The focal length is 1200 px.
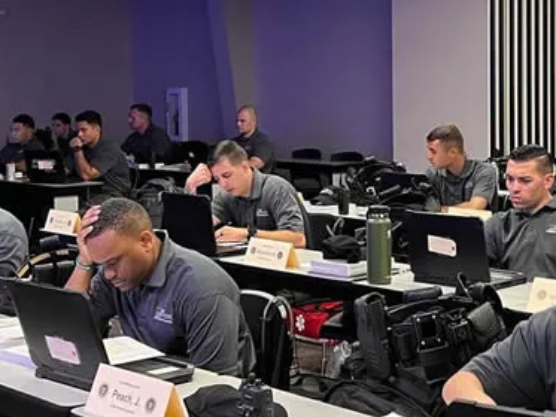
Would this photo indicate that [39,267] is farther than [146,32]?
No

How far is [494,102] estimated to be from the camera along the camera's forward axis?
33.9 ft

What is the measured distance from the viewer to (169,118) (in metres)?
15.1

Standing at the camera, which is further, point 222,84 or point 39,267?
point 222,84

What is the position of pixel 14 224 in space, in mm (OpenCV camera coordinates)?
(-996, 62, 4619)

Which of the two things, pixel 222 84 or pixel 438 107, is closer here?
pixel 438 107

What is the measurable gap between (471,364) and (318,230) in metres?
3.74

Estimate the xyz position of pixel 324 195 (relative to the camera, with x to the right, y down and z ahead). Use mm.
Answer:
(282, -76, 7325)

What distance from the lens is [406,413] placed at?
2732mm

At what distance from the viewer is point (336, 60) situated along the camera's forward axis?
508 inches

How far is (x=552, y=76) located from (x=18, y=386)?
8.64 meters

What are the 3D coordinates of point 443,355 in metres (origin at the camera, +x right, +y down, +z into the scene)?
(0.38, 0.34, 2.72)

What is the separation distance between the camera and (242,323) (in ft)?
10.7

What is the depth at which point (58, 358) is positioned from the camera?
2.91 m

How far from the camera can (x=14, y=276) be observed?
4453 mm

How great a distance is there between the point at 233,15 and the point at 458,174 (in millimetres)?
7537

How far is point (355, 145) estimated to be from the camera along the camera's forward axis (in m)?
12.7

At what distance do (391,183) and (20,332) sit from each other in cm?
372

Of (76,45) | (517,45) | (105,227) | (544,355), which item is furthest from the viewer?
(76,45)

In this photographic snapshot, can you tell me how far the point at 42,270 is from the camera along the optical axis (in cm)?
495

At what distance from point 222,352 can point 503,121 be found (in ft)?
25.2

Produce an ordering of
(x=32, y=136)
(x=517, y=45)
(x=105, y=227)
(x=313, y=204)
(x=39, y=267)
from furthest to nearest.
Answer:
(x=32, y=136), (x=517, y=45), (x=313, y=204), (x=39, y=267), (x=105, y=227)

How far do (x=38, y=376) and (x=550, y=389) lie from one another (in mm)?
1268
